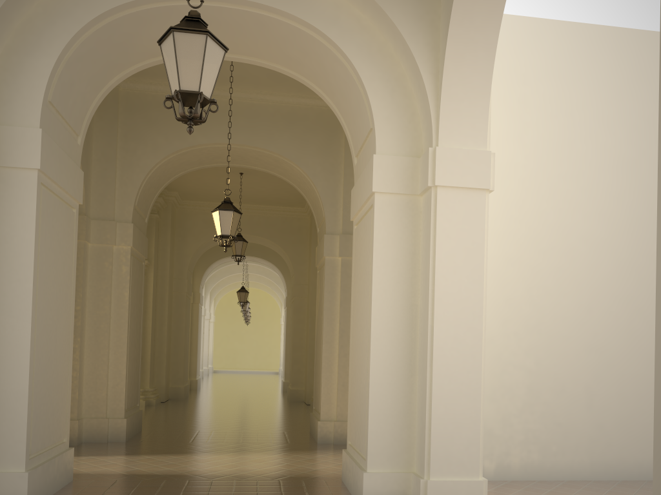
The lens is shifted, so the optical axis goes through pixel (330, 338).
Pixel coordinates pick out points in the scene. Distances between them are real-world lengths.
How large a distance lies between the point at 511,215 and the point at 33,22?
6.30 metres

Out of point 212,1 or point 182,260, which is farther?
point 182,260

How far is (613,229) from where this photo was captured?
327 inches

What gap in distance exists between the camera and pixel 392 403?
637 cm

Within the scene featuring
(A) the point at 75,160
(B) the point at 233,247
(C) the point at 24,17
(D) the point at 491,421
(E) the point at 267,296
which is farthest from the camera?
(E) the point at 267,296

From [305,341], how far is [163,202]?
6.35 metres

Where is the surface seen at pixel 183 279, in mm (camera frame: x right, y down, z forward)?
(-4883, -1936, 18796)

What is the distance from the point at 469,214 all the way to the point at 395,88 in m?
1.72

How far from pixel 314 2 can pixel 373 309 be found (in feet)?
11.5

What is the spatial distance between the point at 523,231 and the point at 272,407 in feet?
35.0

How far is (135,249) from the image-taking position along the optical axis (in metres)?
10.6

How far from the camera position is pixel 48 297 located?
6.35 metres

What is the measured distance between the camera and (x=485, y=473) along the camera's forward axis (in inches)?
313

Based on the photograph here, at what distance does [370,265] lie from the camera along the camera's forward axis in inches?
257

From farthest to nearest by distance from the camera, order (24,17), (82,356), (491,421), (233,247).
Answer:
(233,247) → (82,356) → (491,421) → (24,17)

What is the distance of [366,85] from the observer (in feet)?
21.0

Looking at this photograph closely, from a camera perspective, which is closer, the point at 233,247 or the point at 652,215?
the point at 652,215

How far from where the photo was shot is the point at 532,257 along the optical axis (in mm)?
8125

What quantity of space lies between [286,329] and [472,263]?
58.8ft

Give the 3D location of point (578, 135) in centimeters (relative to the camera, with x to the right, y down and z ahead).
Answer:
(362, -295, 826)

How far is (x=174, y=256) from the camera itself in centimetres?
1877

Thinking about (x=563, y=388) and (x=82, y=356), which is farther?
(x=82, y=356)

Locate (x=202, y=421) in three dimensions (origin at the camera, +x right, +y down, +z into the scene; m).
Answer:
(-3.05, 1.99, 13.46)
